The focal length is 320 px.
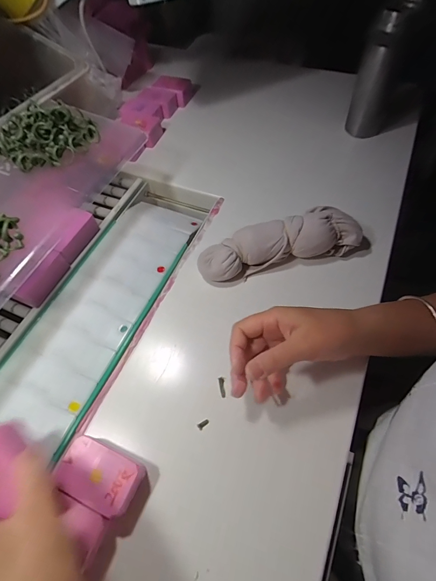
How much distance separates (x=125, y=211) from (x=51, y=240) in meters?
0.115

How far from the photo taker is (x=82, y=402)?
34.2 centimetres

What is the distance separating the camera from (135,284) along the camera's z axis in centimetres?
41.4

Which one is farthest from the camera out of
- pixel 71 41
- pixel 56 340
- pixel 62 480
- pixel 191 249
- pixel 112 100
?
pixel 112 100

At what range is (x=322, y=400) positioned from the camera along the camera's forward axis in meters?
0.340

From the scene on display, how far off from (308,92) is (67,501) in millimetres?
789

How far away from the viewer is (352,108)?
0.567 metres

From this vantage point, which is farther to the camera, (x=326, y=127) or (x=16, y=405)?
(x=326, y=127)

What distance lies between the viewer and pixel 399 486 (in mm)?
252

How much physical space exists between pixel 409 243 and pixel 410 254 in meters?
0.049

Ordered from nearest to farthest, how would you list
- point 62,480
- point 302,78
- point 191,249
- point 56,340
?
point 62,480 < point 56,340 < point 191,249 < point 302,78

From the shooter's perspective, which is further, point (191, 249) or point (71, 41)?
point (71, 41)

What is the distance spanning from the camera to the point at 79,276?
0.420 meters

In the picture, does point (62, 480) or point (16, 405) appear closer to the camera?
point (62, 480)

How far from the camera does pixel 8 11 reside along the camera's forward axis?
0.464 meters

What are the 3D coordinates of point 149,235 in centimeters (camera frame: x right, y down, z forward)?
(-9.7, -7.8, 45.4)

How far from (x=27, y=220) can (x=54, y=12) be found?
0.343 metres

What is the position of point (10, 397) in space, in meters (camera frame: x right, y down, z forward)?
(-0.227, 0.117, 0.347)

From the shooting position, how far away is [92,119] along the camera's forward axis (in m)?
0.431

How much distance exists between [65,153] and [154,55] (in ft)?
1.694

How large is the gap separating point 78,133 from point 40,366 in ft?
0.980

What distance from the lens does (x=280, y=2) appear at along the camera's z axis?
0.558 m

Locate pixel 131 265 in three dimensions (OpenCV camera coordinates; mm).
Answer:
(-116, -34, 427)
